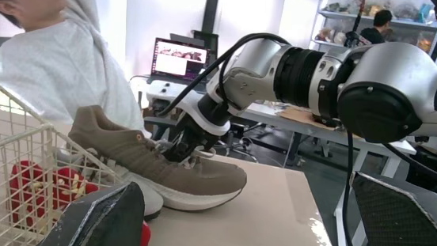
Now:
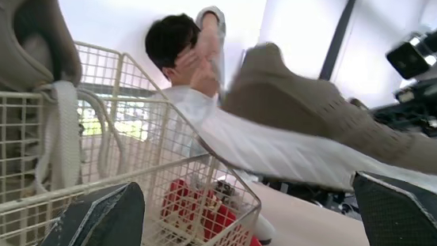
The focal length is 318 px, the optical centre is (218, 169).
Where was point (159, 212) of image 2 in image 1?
[2, 205]
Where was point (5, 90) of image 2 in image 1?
out of view
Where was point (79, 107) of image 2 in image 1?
out of view
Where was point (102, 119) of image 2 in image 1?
out of view
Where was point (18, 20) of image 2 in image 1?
out of view
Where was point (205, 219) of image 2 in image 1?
hidden
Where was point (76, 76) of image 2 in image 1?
out of view
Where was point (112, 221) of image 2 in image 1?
on the gripper
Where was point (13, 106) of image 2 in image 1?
out of view
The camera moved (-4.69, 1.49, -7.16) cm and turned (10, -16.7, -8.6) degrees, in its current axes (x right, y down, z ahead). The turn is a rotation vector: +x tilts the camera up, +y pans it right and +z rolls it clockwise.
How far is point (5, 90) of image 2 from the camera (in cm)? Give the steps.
In image 1: out of view, so can't triangulate
Estimated depth ≈ 18.8 cm
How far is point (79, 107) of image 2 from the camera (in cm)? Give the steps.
In image 1: out of view, so can't triangulate
Estimated depth ≈ 21.3 cm
